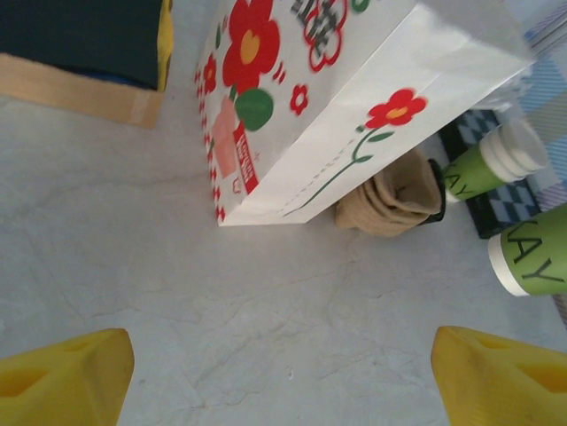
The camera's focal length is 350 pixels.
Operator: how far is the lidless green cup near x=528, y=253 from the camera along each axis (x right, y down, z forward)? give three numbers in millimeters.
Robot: (217, 34, 299)
